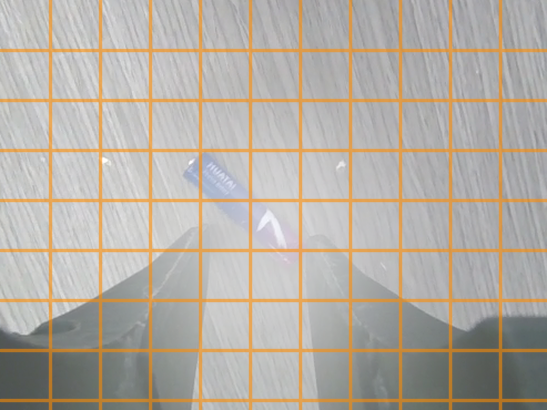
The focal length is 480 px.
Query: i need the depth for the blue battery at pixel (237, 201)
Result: Approx. 15 centimetres.
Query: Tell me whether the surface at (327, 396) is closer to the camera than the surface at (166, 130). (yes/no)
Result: Yes.
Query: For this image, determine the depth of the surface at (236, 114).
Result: Approx. 15 centimetres.
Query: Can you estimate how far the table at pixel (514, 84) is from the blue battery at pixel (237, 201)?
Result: Approx. 9 centimetres.
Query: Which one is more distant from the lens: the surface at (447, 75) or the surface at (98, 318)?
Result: The surface at (447, 75).
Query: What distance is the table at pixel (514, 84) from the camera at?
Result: Approx. 15 centimetres.
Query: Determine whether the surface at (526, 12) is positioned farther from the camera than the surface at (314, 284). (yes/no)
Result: Yes.
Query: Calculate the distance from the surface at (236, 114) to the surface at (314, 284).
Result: Approx. 6 centimetres.
